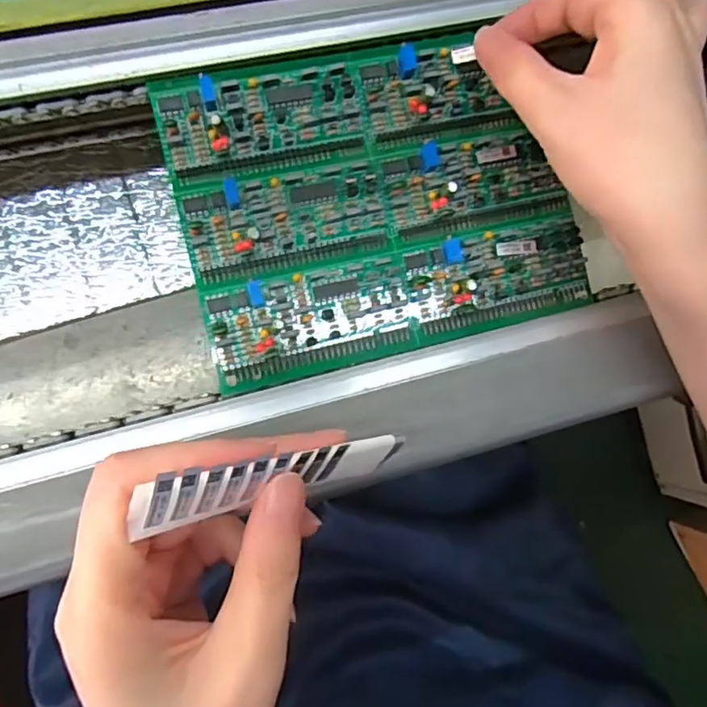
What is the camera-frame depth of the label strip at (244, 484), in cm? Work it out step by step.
Edge pixels: (127, 518), (402, 439)
Real size across the view: about 8.3 cm
Size in the image = sqrt((402 - 127)^2 + (518 - 439)^2) = 286 px
Focal length: about 600 px
Distance from the camera = focal length * real size / size in the image = 600 * 8.3 / 286 = 17.4 cm
